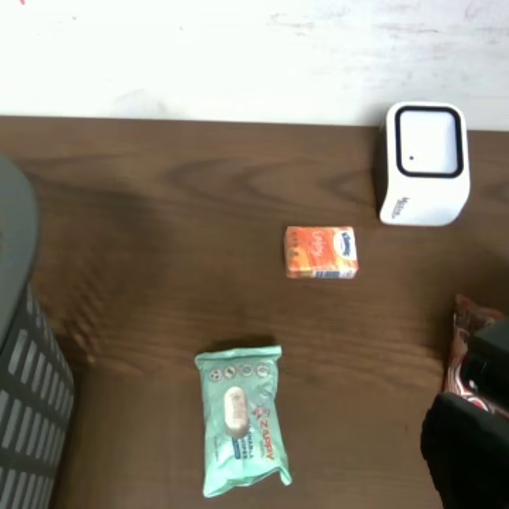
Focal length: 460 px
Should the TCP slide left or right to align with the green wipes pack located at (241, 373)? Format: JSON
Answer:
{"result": "right"}
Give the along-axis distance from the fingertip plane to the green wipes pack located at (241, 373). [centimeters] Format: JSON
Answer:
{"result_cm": 26.6}
